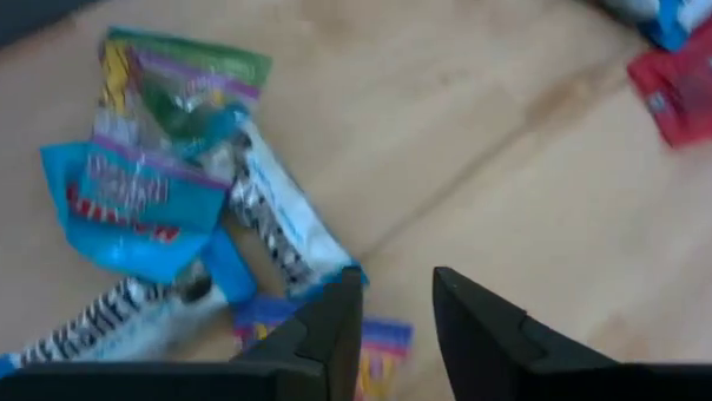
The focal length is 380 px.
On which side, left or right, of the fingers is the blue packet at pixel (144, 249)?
Left.
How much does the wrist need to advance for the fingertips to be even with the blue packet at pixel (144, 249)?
2.9 centimetres.
